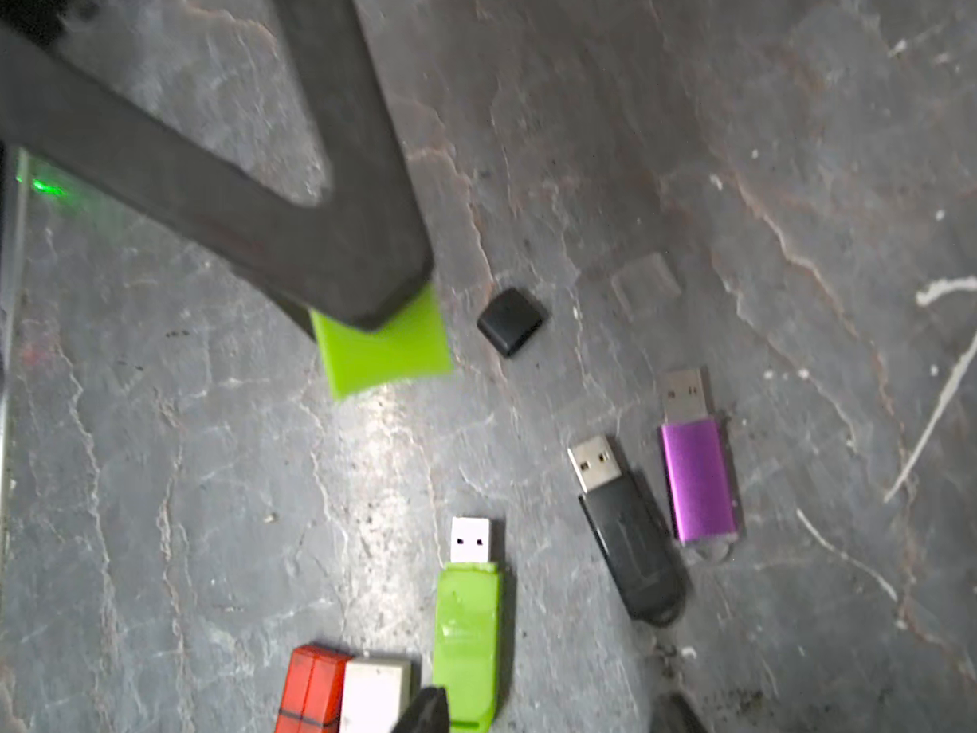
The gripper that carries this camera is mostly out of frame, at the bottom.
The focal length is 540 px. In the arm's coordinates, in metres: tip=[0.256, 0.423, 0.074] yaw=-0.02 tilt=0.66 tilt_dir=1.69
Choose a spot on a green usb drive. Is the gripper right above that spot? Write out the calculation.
Green usb drive: at (468, 593)
Where the gripper would land: (582, 638)
Gap right in the picture ≈ -0.032 m
Gap up in the picture ≈ 0.012 m
Picture right, in the arm's axes = (cos(yaw), sin(yaw)) = (cos(-0.02), sin(-0.02)) = (1.000, -0.020)
Picture up, in the arm's axes = (-sin(yaw), cos(yaw)) = (0.020, 1.000)
Move = gap right × picture right + gap up × picture up = -0.032 × (1.000, -0.020) + 0.012 × (0.020, 1.000) = (-0.032, 0.013) m
New position = tip + move = (0.256, 0.423) + (-0.032, 0.013) = (0.224, 0.436) m
Length of the move = √((-0.032)² + 0.013²) = 0.035 m
Lined up (within 0.02 m)? 0.035 ≥ 0.02, so no
